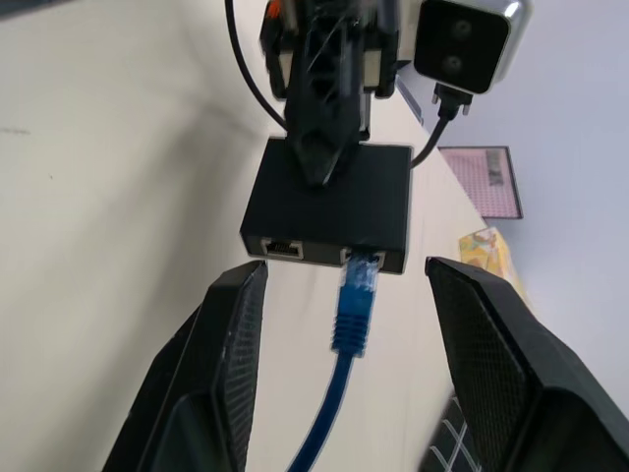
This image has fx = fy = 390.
What's the 3D distance point column 340, row 56 to point column 380, row 229? Use a full sentence. The distance separating point column 340, row 56 and point column 380, row 229 is roughly 6.2 cm.
Tell which is farther away: point column 380, row 229 or point column 87, row 259. Use a full sentence. Looking at point column 380, row 229 and point column 87, row 259, the one further back is point column 87, row 259.
Checking: how far is point column 397, row 404 from my camera right now? Use a full sentence. The distance between the lens and point column 397, row 404 is 33.6 cm.
Of point column 431, row 33 and point column 340, row 56, which is a longer way from the camera? Use a full sentence. Checking point column 431, row 33 against point column 340, row 56, the farther from the camera turns out to be point column 431, row 33.
Distance of point column 359, row 112 from the lens? Use a full sentence. In camera coordinates, point column 359, row 112 has a depth of 13.8 cm.
Give me the range from the camera to point column 261, row 171. Use a full sentence. The distance from the camera to point column 261, row 171 comes out to 14.8 cm.
